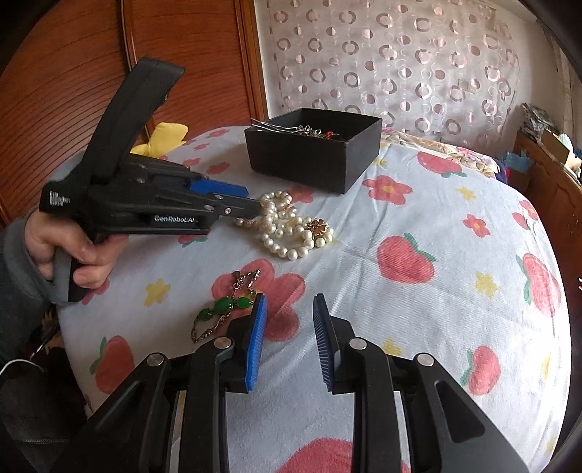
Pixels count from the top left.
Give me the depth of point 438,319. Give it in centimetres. 11.9 cm
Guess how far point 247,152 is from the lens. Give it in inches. 12.8 in
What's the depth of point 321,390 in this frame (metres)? 0.101 m
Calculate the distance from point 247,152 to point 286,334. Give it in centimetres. 28.7 cm
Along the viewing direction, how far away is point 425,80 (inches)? 47.8 in
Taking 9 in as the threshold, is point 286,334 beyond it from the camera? no
